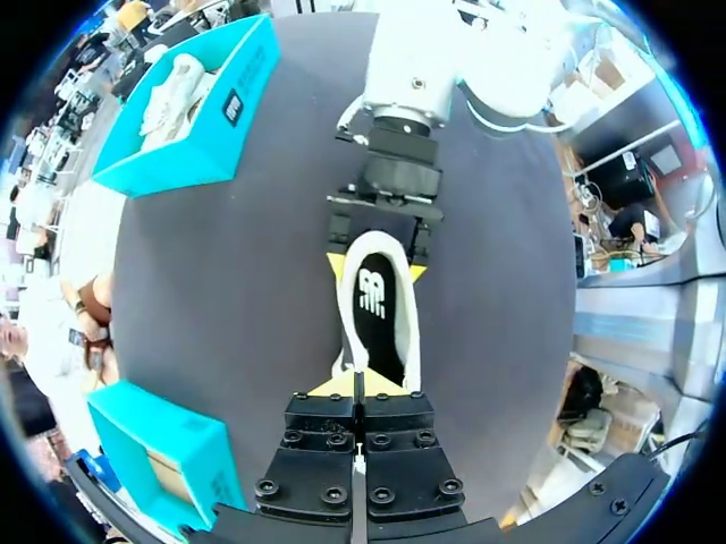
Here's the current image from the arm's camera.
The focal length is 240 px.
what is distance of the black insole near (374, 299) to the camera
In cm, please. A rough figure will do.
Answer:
29 cm.
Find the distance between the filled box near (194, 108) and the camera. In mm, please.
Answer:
328 mm.
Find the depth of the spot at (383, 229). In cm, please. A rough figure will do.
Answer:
33 cm.
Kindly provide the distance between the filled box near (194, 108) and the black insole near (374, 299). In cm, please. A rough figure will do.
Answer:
55 cm.
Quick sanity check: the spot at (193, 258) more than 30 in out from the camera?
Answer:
No.
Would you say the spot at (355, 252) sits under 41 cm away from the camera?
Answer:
Yes.
